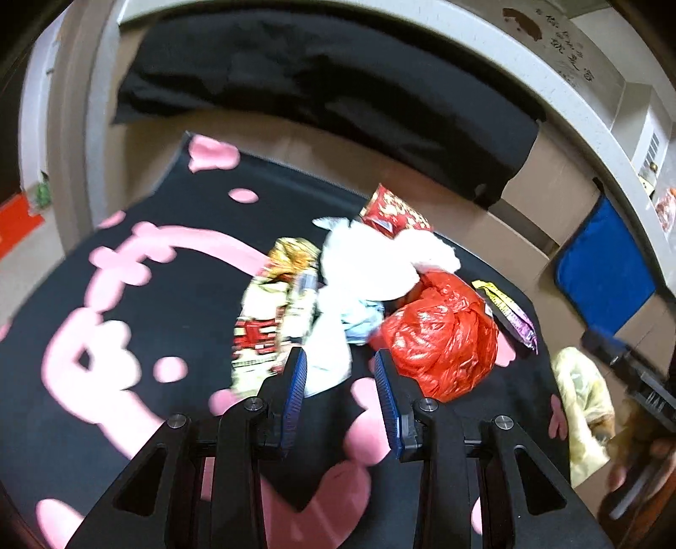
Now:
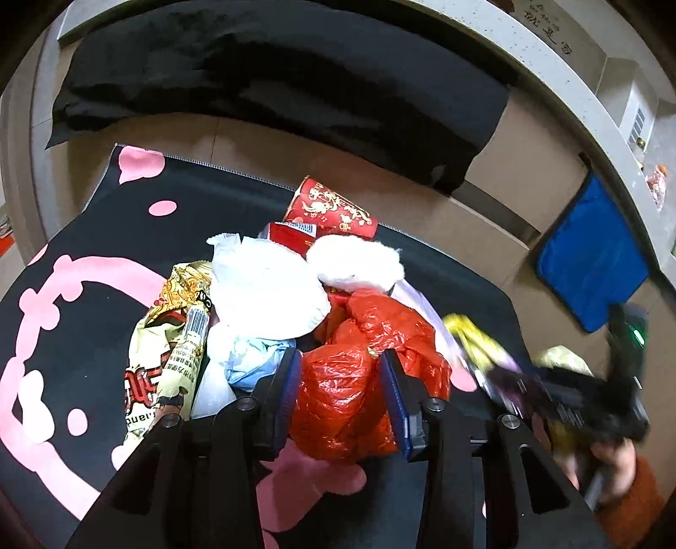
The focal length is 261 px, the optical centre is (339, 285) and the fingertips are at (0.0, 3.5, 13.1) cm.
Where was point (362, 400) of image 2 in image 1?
[448, 341]
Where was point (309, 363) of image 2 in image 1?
[414, 311]
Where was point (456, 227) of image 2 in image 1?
[491, 237]
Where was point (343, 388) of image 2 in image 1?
[437, 330]
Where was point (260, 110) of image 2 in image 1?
[344, 123]
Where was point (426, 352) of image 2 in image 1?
[483, 315]
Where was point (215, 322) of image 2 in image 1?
[322, 285]
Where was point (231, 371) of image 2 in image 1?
[342, 322]
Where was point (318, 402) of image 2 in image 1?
[419, 340]
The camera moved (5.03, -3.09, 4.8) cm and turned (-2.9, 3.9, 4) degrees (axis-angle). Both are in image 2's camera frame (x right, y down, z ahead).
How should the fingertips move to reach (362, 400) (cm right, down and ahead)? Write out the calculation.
Match in image 1: (448, 341)
Lens distortion: small
Corrected for the turn = (448, 341) rotated by (2.9, -3.9, -4) degrees = (430, 319)
Disparity in y = 319 - 400 = -81 px
Pixels from centre = 319 - 285 = 34 px
Depth = (focal length * move down - pixels from centre * move ahead) / disparity = (261 * (-3.09) - 34 * 4.8) / (-81) = (-806.49 - 163.2) / (-81) = -969.69 / (-81) = 12.0 cm
Right of the camera ~ 1.1 cm
Down from the camera ~ 5.7 cm
Offset = (right, down, depth) - fingertips = (1.1, 5.7, 12.0) - (0.0, 3.5, 13.1) = (1.1, 2.2, -1.1) cm
Would the fingertips close on that exact spot? no
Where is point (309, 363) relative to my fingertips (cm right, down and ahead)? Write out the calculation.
Match in image 1: (414, 311)
Lens distortion: small
Corrected for the turn = (414, 311) rotated by (2.9, -3.9, -4) degrees = (396, 293)
Disparity in x = 396 - 309 = 87 px
Pixels from centre = 396 - 339 = 57 px
Depth = (focal length * move right - pixels from centre * move ahead) / disparity = (261 * 5.03 - 57 * 4.8) / 87 = (1312.83 - 273.6) / 87 = 1039.23 / 87 = 11.9 cm
Right of the camera = (x - centre x) * depth / focal length = (309 - 339) * 11.9 / 261 = -1.4 cm
Down from the camera = (y - centre y) * depth / focal length = (363 - 285) * 11.9 / 261 = 3.6 cm
Offset = (right, down, depth) - fingertips = (-1.4, 3.6, 11.9) - (0.0, 3.5, 13.1) = (-1.4, 0.1, -1.2) cm
Would the fingertips close on that exact spot? yes
